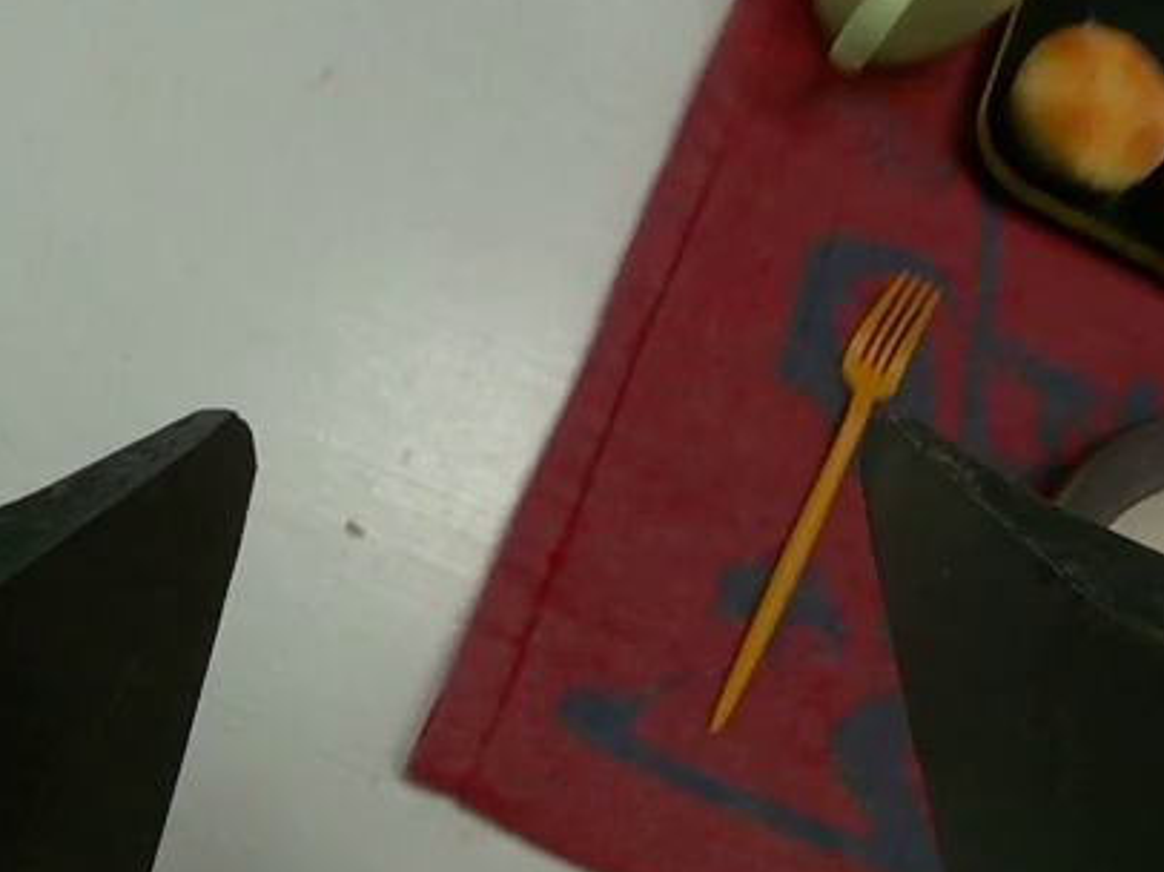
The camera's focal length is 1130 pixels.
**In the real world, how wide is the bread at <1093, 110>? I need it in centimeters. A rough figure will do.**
About 7 centimeters, judging by the image.

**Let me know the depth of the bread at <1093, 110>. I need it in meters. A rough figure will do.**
The depth is 0.44 meters.

